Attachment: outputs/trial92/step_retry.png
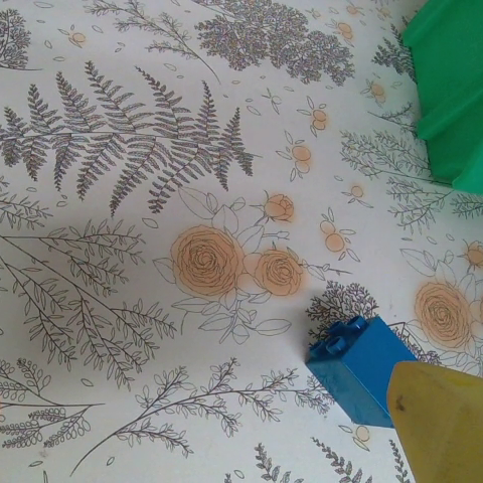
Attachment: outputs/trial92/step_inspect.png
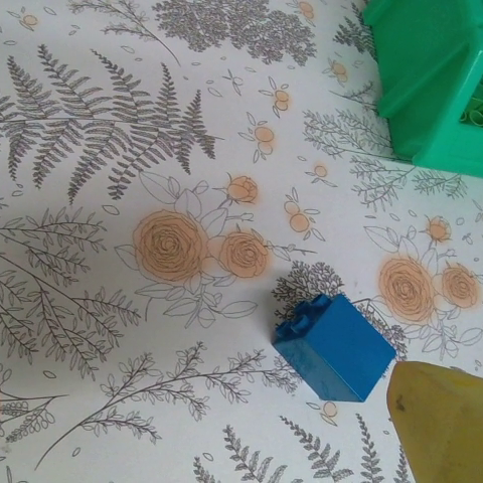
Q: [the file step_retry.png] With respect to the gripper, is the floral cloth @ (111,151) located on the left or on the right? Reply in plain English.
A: Relative to the gripper, the floral cloth @ (111,151) is on the left.
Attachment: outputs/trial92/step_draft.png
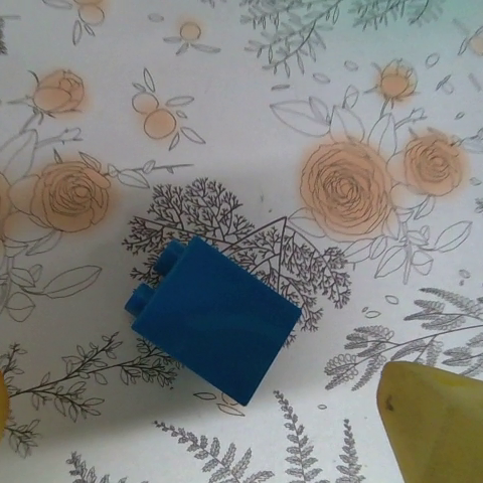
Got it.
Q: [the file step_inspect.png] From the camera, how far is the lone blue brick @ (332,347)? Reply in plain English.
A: From the lens, the lone blue brick @ (332,347) is about 17.5 centimeters away.
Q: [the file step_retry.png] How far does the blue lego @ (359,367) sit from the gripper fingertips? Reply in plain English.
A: Straight-line range from the fingertips to the blue lego @ (359,367): 11.2 centimeters.
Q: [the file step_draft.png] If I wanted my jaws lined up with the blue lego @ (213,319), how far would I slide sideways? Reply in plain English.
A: With respect to the gripper tips, the lateral displacement of the blue lego @ (213,319) is 0.6 centimeters to the right.
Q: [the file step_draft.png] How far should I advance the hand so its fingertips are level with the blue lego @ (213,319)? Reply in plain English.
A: Depth-wise, along the approach, the blue lego @ (213,319) lies in front of the fingers by 1.9 centimeters.
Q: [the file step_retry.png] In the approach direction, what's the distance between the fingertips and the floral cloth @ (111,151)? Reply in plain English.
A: For the fingertips to be even with the floral cloth @ (111,151), the arm must advance 15.0 centimeters.
